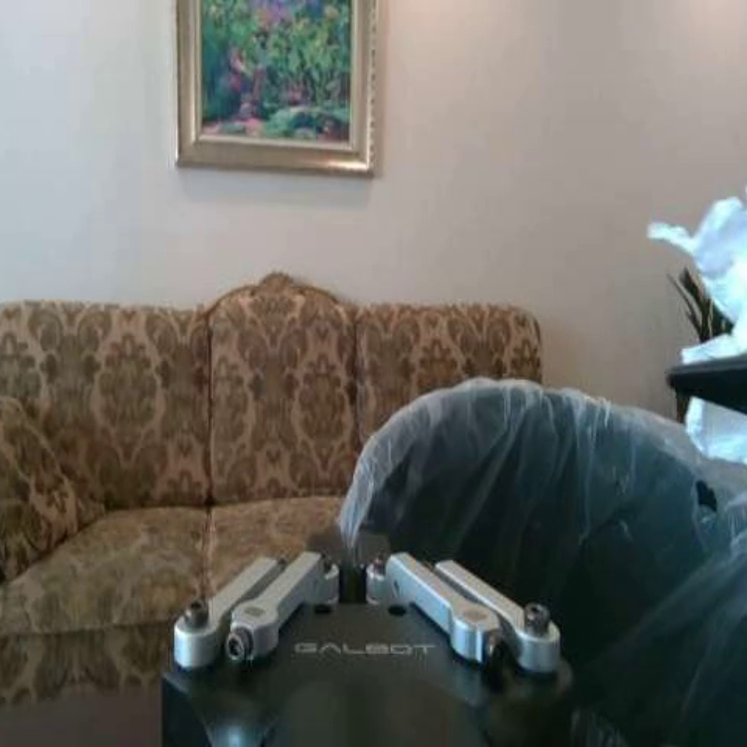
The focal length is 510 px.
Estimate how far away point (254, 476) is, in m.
1.732
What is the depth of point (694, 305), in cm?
244.2
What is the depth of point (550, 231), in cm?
229.1
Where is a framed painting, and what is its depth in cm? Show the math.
Position in the image: (273, 83)
Endpoints: (178, 88), (378, 88)
Size in pixels = 378 - 178 = 200 px
Real size ~ 80.3 cm
Distance from the camera = focal length * real size / size in pixels = 510 * 80.3 / 200 = 204.8 cm
